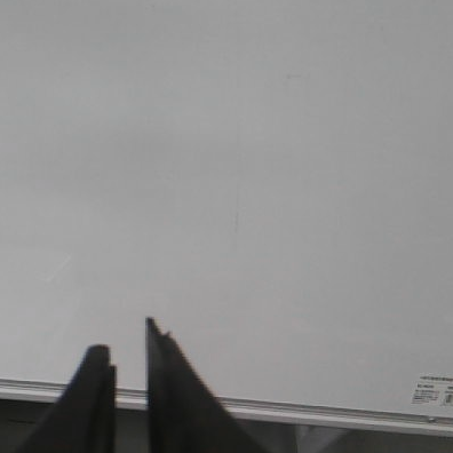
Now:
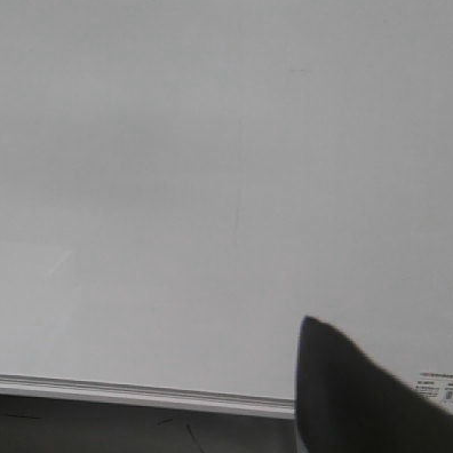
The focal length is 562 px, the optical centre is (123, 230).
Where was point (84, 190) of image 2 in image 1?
[86, 196]
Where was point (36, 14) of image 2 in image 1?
[38, 24]
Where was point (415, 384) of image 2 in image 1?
[415, 388]
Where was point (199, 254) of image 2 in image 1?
[200, 259]
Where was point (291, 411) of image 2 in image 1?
[292, 415]
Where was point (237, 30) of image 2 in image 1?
[236, 38]
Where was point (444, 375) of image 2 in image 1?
[444, 379]
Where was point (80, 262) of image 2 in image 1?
[82, 267]
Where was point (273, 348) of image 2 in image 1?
[274, 352]
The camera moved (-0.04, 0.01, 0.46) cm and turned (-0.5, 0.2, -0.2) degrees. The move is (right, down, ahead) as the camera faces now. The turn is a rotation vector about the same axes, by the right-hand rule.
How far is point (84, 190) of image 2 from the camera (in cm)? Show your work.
In image 1: (86, 196)
Lens distortion: small
Corrected for the turn = (86, 196) rotated by (0.5, -0.2, 0.2) degrees = (84, 191)
Shift in y = 191 - 190 = 1 px, too small to triangulate
Estimated depth: about 36.2 cm
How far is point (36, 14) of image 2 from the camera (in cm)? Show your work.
In image 1: (38, 24)
Lens distortion: small
Corrected for the turn = (38, 24) rotated by (0.5, -0.2, 0.2) degrees = (36, 18)
Shift in y = 18 - 14 = 4 px, too small to triangulate
Estimated depth: about 31.7 cm
